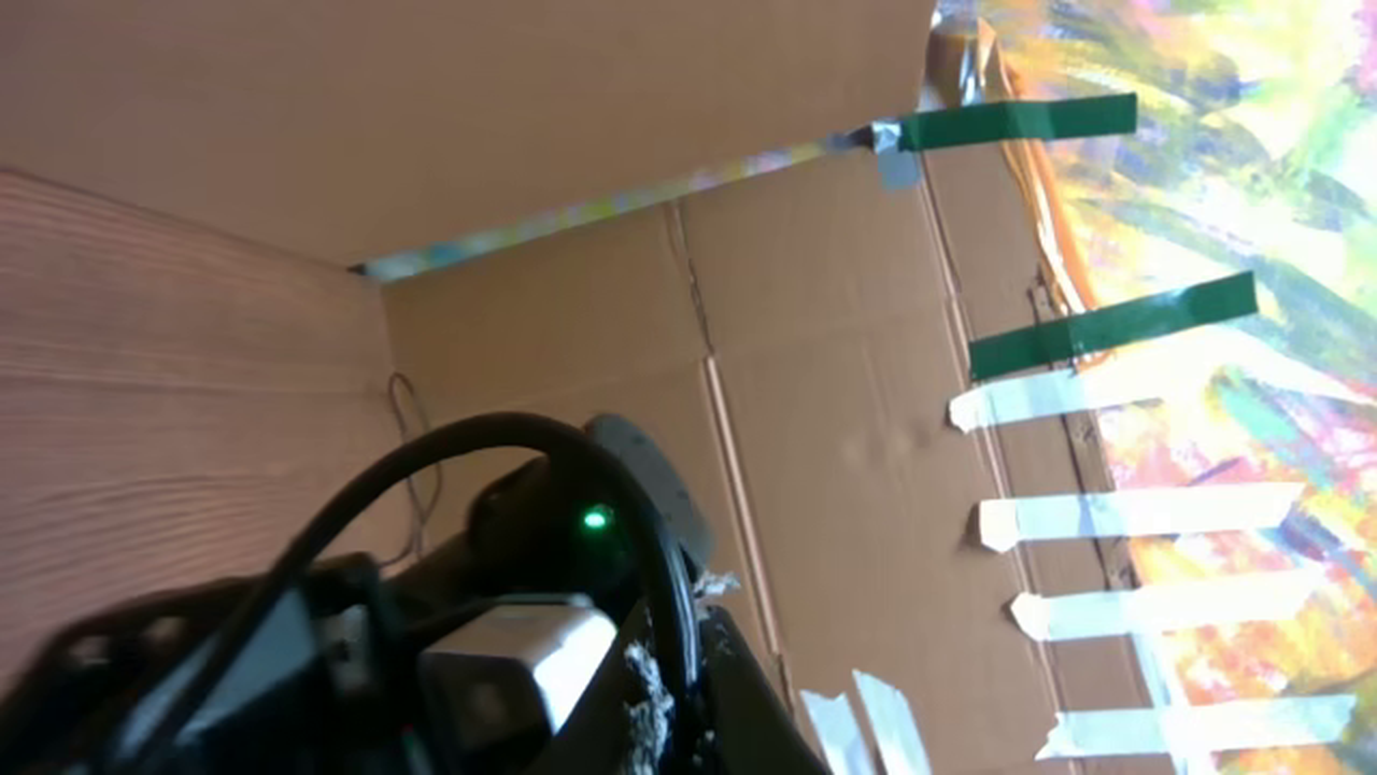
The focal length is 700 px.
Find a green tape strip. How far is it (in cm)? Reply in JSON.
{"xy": [1154, 315], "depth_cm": 79.8}
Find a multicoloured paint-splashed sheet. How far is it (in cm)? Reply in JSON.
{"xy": [1236, 190], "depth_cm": 78.7}
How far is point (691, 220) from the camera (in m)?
0.91
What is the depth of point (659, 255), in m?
0.92
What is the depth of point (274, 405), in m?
0.76
